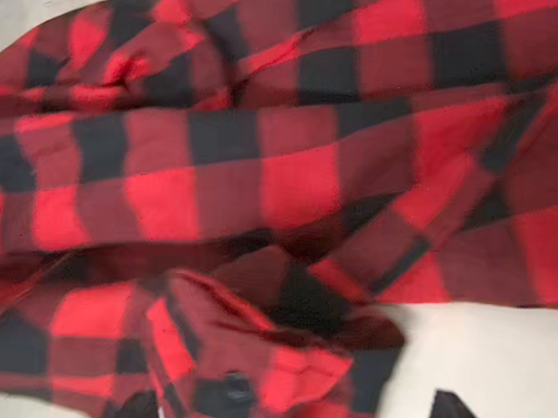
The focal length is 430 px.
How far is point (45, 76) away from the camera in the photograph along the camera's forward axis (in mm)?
368

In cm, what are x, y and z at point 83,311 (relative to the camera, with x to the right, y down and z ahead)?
(-10.3, 5.0, 23.9)

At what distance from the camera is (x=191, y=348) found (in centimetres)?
19.5

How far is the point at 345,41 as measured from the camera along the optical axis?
25.6 cm

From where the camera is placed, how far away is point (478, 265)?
0.670 ft

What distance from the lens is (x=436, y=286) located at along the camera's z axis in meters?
0.214

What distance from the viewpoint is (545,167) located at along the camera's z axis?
7.59 inches

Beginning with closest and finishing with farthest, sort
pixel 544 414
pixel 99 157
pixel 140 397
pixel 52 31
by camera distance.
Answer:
1. pixel 140 397
2. pixel 544 414
3. pixel 99 157
4. pixel 52 31

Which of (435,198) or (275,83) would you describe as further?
(275,83)

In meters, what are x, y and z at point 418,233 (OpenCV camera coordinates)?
(0.067, 0.010, 0.207)

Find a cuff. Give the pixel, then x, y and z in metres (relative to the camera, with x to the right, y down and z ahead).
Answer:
[252,389], at (-0.011, 0.069, 0.186)

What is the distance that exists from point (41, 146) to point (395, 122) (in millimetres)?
220

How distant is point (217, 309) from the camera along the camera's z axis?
0.190 meters

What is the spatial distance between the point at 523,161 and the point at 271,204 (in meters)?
0.123

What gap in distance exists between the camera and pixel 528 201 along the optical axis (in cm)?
19.4

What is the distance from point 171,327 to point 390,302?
0.363 feet

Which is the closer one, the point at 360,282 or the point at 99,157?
the point at 360,282

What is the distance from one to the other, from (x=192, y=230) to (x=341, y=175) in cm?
8.9
